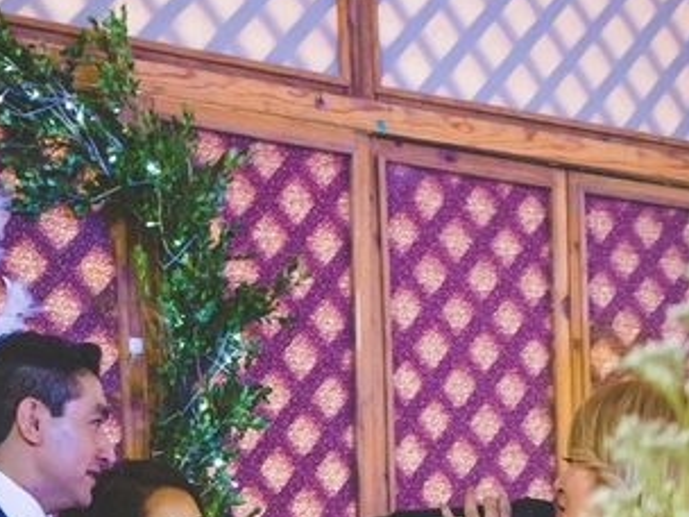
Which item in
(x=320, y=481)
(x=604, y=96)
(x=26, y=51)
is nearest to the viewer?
(x=26, y=51)

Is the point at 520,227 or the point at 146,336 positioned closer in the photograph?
the point at 146,336

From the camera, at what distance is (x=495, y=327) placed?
3.75 meters

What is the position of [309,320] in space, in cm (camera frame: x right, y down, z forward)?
(-8, 14, 338)

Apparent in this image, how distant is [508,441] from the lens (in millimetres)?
3742

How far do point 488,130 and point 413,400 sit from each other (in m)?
0.69

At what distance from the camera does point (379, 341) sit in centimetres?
348

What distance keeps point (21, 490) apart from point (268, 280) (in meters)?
1.30

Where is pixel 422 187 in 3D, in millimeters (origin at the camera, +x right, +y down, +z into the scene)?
(182, -166, 3635)

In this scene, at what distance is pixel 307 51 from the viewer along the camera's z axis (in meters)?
3.49

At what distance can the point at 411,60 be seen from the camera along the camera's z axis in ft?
12.0

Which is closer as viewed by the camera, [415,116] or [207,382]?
[207,382]

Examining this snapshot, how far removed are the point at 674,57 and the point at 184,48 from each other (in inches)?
62.2

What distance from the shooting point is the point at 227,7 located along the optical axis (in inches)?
132

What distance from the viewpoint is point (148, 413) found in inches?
121

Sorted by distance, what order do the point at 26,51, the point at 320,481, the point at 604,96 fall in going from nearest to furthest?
the point at 26,51 → the point at 320,481 → the point at 604,96

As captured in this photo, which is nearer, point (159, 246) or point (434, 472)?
point (159, 246)

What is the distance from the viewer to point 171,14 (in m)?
3.27

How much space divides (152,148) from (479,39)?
1.15 metres

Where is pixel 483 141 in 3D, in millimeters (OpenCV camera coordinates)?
(332, -278, 3732)

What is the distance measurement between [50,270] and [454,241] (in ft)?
3.58

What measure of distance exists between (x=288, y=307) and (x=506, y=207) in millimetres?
735

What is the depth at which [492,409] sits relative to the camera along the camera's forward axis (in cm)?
372
